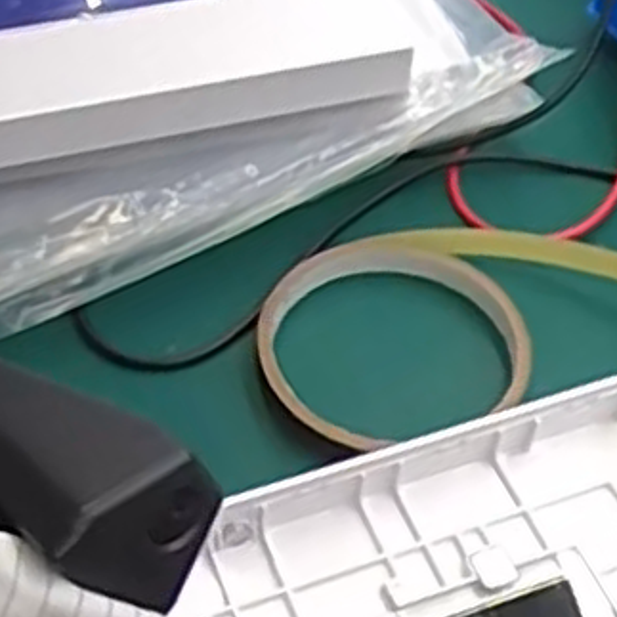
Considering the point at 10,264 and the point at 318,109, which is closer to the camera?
the point at 10,264

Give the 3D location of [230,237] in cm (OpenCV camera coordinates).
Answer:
(-2.6, -2.3, 37.5)

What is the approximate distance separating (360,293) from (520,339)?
0.185ft

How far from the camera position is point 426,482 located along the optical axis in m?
0.324

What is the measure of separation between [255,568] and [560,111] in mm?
204

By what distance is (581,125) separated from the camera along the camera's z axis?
0.425 m

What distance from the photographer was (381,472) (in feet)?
1.031

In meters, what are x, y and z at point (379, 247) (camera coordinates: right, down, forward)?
(0.024, -0.021, 0.392)

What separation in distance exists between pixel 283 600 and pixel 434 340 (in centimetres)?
12.0

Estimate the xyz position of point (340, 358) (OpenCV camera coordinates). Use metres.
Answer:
(0.010, 0.016, 0.376)

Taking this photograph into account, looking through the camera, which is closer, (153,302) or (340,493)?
(340,493)

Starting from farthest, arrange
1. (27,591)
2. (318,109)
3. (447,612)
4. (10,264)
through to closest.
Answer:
(318,109), (10,264), (447,612), (27,591)

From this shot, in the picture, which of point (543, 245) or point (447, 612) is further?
point (543, 245)

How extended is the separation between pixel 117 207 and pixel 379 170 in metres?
0.097

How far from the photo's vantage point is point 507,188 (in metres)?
0.433

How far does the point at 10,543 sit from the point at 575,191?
0.302m

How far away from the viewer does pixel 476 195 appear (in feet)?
1.415

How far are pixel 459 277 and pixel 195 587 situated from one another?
15.0 centimetres

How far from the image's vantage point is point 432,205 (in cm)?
42.5

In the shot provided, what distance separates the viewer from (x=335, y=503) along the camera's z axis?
12.39 inches

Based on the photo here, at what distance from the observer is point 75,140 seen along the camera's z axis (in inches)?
14.54

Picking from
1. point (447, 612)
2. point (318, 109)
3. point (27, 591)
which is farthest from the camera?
point (318, 109)

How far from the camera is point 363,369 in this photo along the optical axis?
0.375 meters
